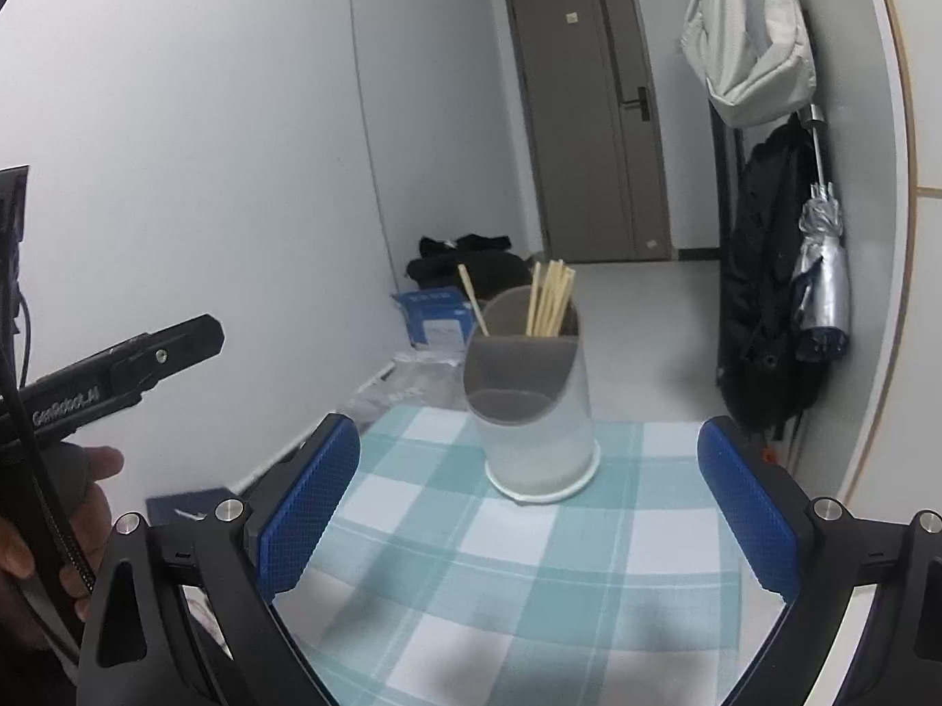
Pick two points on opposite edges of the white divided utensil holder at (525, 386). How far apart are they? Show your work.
Actual span: about 20.3 cm
Opposite edges: (511, 290), (545, 503)
Span in the image = sqrt((545 - 511)^2 + (503 - 290)^2) = 216 px
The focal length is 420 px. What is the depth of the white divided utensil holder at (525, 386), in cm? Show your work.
Distance from the camera = focal length * actual span / span in the image = 420 * 20.3 / 216 = 39.5 cm
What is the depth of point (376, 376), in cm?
139.3
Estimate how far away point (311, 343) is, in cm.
113.0
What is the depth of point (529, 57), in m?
2.383
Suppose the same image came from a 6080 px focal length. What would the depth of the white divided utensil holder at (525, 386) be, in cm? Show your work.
Distance from the camera = focal length * actual span / span in the image = 6080 * 20.3 / 216 = 571.4 cm
